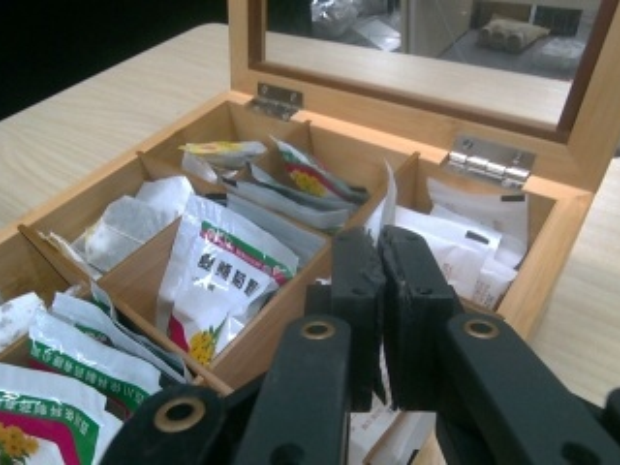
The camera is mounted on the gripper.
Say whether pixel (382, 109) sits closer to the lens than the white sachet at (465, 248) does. Nope.
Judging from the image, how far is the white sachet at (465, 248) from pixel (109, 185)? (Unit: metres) Looks like 0.188 metres.
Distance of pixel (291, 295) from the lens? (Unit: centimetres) It's 16.0 centimetres away.
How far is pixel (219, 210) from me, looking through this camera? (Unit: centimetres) Its depth is about 19.1 centimetres.
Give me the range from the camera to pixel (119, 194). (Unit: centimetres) Approximately 24.1 centimetres.
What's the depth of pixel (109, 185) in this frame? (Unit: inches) 9.3 inches, roughly.
